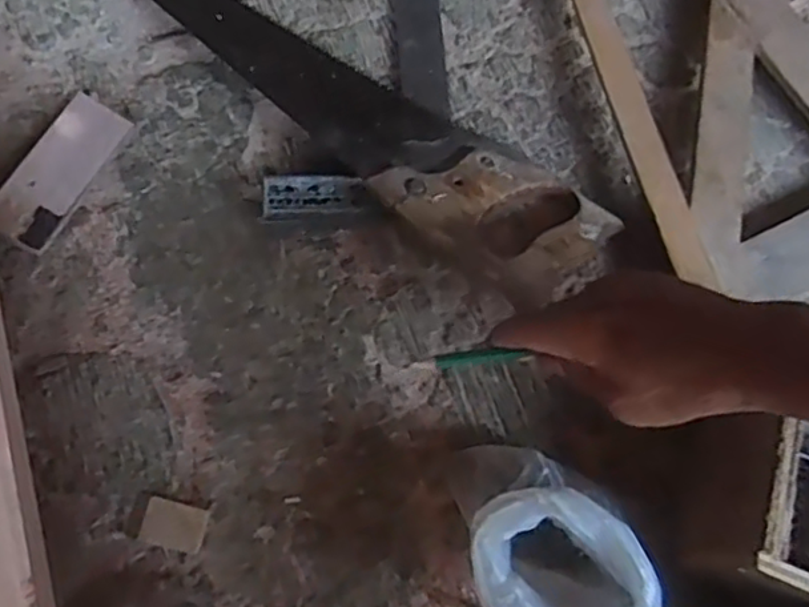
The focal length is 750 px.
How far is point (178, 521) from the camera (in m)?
0.50
